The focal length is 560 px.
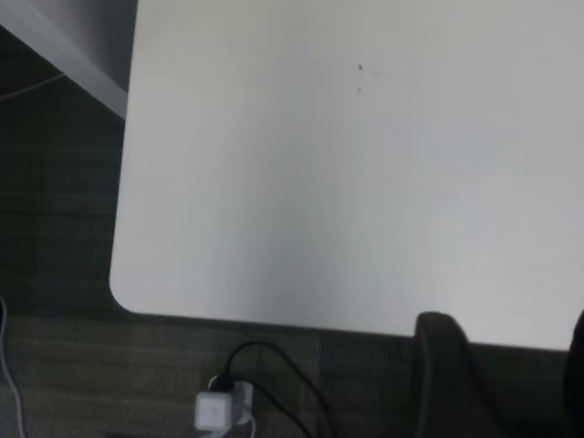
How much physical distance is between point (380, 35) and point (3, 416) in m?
1.397

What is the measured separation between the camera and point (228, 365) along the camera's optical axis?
4.462 feet

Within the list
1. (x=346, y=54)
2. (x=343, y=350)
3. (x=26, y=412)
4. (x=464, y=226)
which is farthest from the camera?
(x=26, y=412)

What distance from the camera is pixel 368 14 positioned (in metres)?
0.522

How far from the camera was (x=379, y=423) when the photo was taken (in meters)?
1.314

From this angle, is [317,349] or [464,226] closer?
[464,226]

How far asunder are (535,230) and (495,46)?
169 mm

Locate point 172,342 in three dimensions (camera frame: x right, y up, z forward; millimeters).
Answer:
(-312, -292, 1399)

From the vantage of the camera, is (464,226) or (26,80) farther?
(26,80)

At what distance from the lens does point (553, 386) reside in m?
1.248

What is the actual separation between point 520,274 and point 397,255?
0.333ft

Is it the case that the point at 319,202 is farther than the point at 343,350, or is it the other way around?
the point at 343,350

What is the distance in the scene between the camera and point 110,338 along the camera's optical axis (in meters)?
1.418

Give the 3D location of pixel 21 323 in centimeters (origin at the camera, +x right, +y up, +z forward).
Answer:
(-71.6, -25.4, 146.1)

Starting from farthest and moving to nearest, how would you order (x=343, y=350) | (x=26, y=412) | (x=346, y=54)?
(x=26, y=412) > (x=343, y=350) > (x=346, y=54)

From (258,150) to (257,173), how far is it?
23 millimetres

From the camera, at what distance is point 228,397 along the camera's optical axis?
47.48 inches

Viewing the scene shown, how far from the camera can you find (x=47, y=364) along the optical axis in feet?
4.717

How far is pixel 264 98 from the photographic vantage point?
0.523 metres

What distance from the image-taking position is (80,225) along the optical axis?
4.775ft

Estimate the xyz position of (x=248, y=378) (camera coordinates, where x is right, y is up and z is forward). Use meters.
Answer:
(-0.120, -0.372, 1.364)

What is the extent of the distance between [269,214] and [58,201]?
1140 millimetres

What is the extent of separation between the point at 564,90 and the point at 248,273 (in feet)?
1.043
